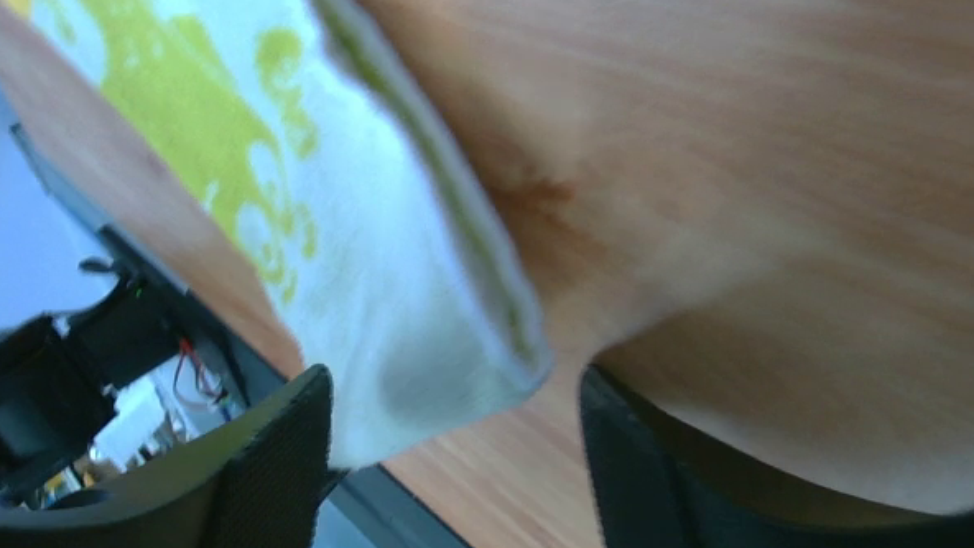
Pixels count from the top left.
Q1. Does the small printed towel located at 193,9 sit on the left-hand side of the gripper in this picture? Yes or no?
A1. yes

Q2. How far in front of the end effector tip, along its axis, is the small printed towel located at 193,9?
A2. About 7.9cm, forward only.

